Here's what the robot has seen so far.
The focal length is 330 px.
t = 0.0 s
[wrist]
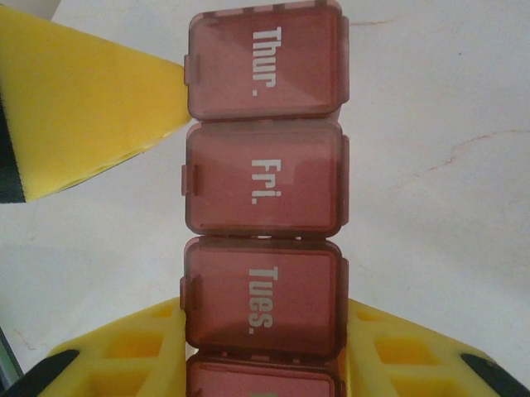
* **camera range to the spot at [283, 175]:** 7.4 cm
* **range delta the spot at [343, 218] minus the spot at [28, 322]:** -25.5 cm
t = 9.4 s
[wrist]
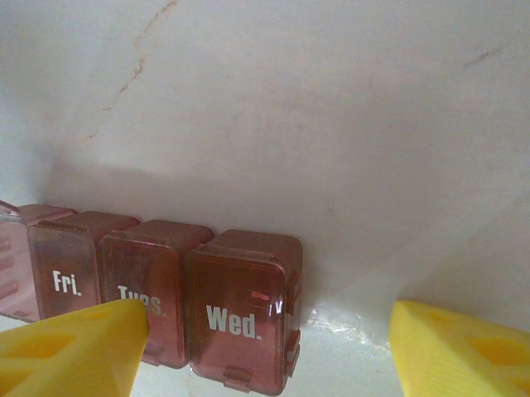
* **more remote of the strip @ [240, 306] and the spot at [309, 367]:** The spot at [309, 367]
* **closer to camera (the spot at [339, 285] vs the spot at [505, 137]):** The spot at [505, 137]
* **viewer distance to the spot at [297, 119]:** 8.9 cm
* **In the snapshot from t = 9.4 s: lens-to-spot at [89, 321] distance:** 7.5 cm
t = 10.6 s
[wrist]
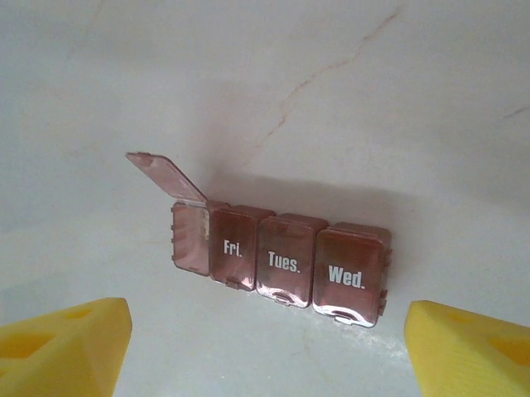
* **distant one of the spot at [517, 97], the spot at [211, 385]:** The spot at [211, 385]
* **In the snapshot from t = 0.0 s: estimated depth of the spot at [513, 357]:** 15.2 cm
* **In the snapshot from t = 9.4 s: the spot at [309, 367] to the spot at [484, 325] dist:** 5.2 cm
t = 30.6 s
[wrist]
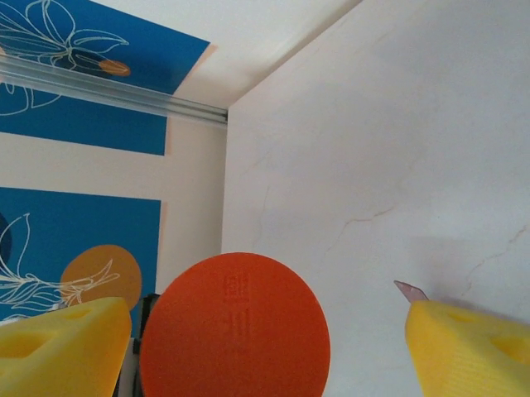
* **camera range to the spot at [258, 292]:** 8.5 cm
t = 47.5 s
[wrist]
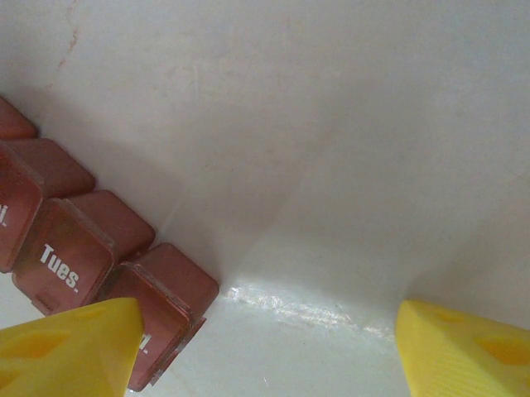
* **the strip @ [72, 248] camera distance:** 9.4 cm
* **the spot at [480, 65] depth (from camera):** 7.4 cm
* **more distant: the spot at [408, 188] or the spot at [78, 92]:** The spot at [78, 92]
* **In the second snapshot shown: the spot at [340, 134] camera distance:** 8.6 cm
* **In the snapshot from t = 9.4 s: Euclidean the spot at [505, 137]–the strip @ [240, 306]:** 7.4 cm
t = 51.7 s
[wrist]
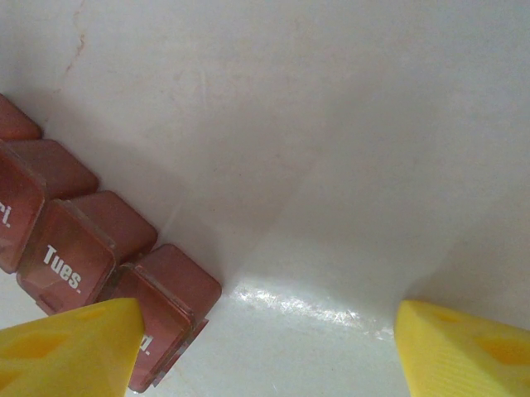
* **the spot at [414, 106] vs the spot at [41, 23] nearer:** The spot at [414, 106]
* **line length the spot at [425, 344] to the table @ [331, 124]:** 5.9 cm
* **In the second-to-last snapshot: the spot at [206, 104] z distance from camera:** 9.5 cm
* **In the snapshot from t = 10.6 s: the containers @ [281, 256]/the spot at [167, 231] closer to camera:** The containers @ [281, 256]
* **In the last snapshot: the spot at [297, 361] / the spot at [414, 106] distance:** 8.3 cm
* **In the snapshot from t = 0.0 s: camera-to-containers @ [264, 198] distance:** 7.5 cm
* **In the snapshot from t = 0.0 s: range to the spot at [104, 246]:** 30.1 cm
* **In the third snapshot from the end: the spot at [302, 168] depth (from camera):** 51.1 cm
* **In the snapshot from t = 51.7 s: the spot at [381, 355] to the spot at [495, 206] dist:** 5.2 cm
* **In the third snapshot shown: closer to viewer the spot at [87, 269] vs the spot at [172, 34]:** The spot at [172, 34]
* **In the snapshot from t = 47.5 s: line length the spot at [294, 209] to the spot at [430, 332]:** 4.6 cm
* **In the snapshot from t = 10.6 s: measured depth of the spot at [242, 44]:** 16.9 cm
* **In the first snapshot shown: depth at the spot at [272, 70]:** 7.5 cm
